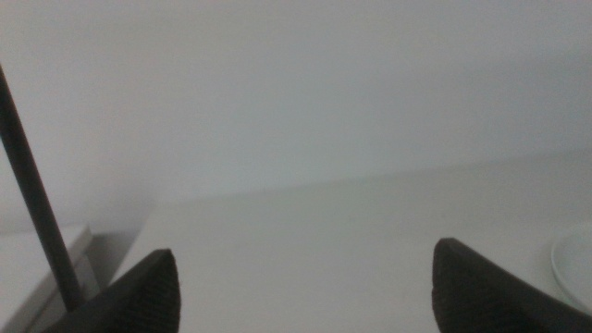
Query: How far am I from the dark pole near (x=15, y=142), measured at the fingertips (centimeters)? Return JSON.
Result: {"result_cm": 36.7}
